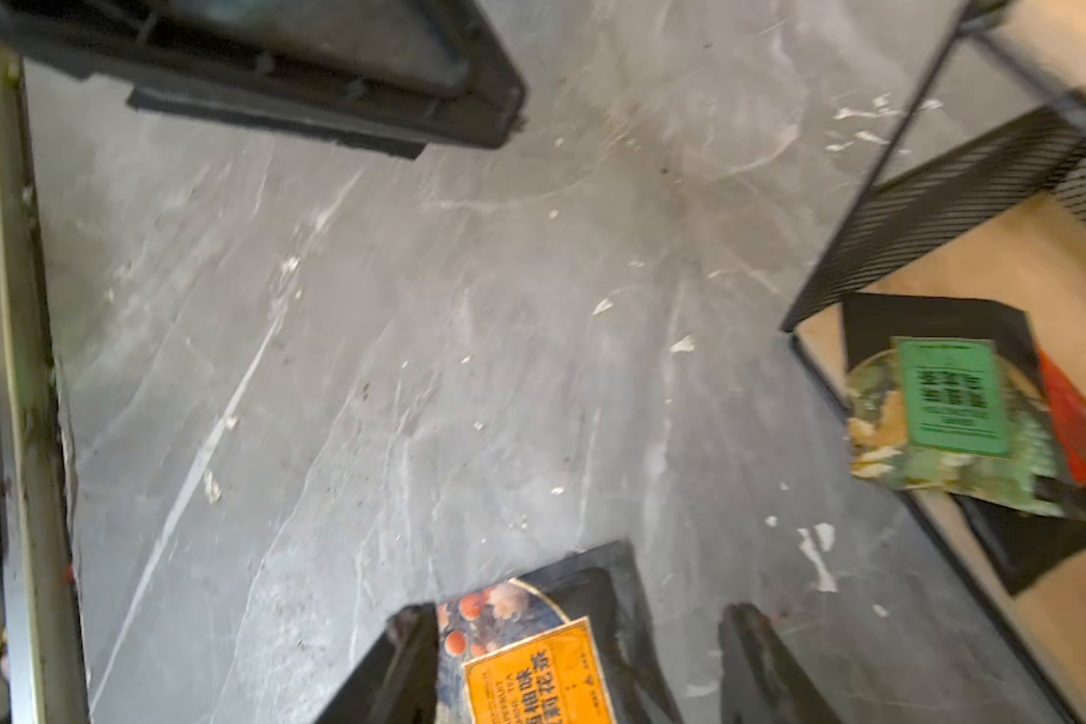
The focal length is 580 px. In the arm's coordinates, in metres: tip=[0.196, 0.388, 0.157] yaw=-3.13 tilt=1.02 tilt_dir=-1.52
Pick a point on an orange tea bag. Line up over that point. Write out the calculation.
Orange tea bag: pixel (541, 699)
Going straight down, the gripper lands at: (592, 666)
Offset right in the image ≈ -0.020 m
Offset up in the image ≈ -0.011 m
Image right, in the arm's axes = (cos(yaw), sin(yaw)) = (cos(-3.13), sin(-3.13)) = (-1.000, -0.012)
Image up, in the arm's axes = (-sin(yaw), cos(yaw)) = (0.012, -1.000)
Move = offset right × image right + offset up × image up = -0.020 × (-1.000, -0.012) + (-0.011) × (0.012, -1.000) = (0.020, 0.011) m
Goal = tip + move = (0.196, 0.388) + (0.020, 0.011) = (0.216, 0.399) m
Length of the move = √(0.020² + 0.011²) = 0.023 m
Already lined up (within 0.02 m)? 0.023 ≥ 0.02, so no
